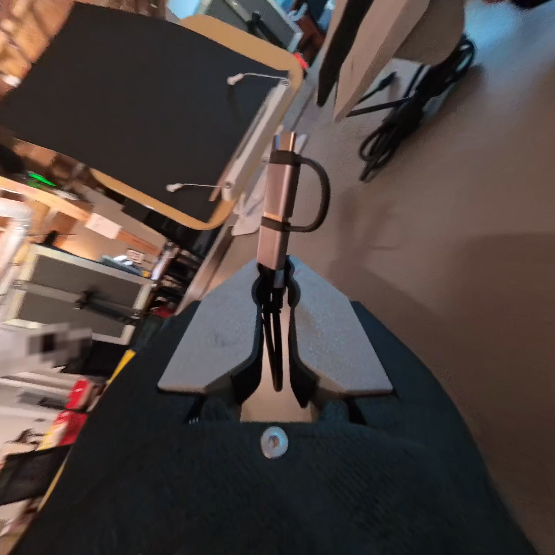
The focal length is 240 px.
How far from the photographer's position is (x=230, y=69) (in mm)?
389

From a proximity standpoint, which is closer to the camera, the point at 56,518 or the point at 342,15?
the point at 56,518

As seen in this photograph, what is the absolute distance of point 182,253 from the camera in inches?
75.00

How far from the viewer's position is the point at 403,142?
0.225 meters

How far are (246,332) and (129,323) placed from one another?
2.610 feet

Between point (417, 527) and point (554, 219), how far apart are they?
0.147 metres

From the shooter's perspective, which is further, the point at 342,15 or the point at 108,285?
the point at 108,285

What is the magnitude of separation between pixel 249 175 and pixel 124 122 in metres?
0.222

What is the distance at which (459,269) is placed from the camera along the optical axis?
0.444 feet

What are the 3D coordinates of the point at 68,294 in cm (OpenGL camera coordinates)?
(-60.3, -5.0, -67.5)

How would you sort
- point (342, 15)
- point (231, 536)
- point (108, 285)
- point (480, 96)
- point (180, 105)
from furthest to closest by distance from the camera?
point (108, 285) → point (180, 105) → point (480, 96) → point (342, 15) → point (231, 536)

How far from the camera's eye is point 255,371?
0.243 feet

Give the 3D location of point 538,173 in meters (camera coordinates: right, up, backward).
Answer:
(0.139, 0.055, -0.126)

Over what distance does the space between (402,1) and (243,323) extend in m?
0.163

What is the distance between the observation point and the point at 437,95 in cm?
20.7

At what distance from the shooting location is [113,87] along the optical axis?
396 millimetres

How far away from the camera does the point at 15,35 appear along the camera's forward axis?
3.005m

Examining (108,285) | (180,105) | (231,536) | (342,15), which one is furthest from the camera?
(108,285)

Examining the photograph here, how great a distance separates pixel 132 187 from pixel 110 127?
11.6 centimetres

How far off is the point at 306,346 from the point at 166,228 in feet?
5.962

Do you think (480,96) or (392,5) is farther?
(480,96)

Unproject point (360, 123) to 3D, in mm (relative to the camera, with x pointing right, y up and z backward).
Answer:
(108, 203, -312)

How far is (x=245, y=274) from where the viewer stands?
0.111m
